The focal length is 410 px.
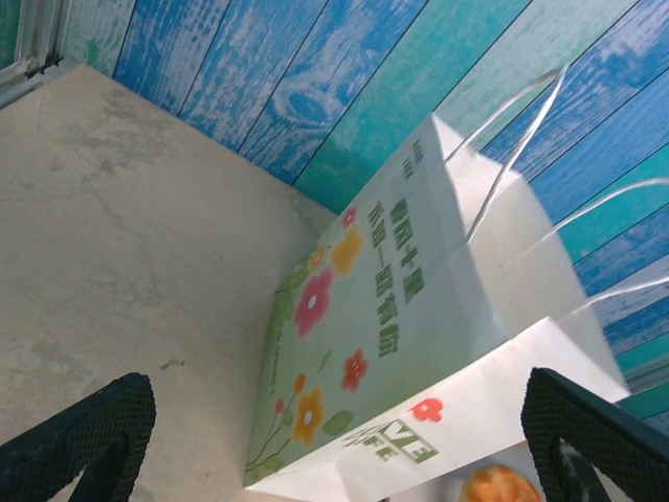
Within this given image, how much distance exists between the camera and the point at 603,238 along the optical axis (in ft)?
2.176

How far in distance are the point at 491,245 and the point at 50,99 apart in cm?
49.2

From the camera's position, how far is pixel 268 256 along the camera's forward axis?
1.657 feet

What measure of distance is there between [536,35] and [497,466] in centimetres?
49.0

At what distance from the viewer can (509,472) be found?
1.356ft

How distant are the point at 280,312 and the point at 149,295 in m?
0.127

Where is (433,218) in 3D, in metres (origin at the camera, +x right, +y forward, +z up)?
(0.062, 0.255, 0.020)

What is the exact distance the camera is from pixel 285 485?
0.331 meters

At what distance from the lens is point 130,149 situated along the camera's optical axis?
0.478 metres

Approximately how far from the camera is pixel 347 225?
0.372m

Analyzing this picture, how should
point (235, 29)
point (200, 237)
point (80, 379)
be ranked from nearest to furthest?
point (80, 379) < point (200, 237) < point (235, 29)

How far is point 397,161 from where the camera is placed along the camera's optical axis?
0.332 metres

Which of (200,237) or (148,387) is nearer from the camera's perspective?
(148,387)

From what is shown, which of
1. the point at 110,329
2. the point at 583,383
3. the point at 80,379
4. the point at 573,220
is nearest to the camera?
the point at 583,383

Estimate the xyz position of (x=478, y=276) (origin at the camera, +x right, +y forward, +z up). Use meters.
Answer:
(0.072, 0.203, -0.013)

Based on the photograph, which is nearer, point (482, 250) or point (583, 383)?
point (583, 383)

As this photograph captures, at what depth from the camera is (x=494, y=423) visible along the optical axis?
9.98 inches

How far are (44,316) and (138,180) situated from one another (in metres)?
0.189

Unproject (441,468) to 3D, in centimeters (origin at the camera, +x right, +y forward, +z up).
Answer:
(7.7, 29.1, -15.6)

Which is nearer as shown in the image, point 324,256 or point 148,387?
point 148,387

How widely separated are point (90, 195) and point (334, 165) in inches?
12.97

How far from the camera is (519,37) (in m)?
0.487

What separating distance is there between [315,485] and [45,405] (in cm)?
21.5
